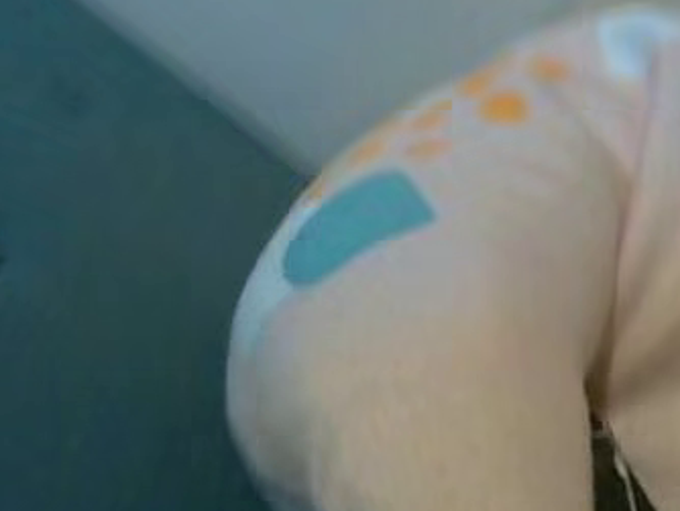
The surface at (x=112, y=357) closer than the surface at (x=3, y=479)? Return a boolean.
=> False
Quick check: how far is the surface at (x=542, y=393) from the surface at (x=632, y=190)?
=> 5.5 cm.
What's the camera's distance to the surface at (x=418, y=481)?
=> 6.4 cm.
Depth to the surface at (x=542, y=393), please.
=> 7.3 cm.
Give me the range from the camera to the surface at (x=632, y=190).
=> 11.8 cm.
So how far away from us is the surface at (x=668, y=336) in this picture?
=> 10.5 cm.
